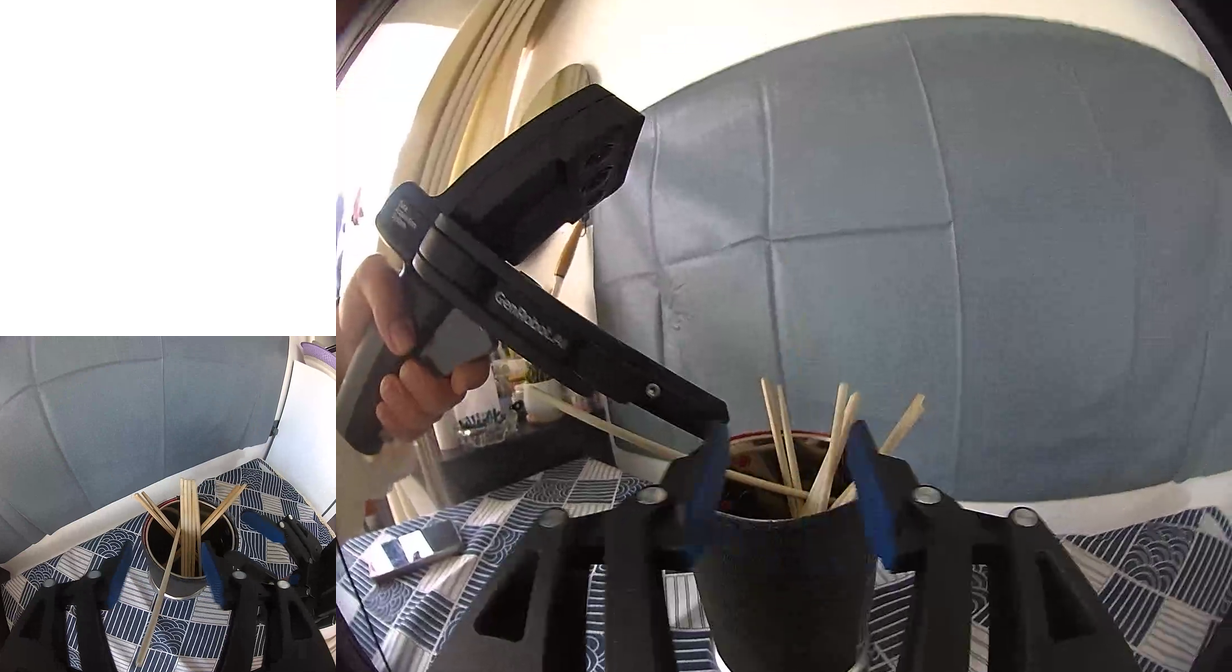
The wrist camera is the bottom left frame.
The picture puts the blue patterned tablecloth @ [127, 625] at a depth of 218 mm.
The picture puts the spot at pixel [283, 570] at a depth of 277 mm.
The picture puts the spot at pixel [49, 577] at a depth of 255 mm.
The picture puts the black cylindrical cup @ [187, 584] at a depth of 152 mm.
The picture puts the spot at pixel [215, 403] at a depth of 320 mm.
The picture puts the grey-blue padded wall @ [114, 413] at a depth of 227 mm.
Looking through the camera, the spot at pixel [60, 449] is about 211 mm away.
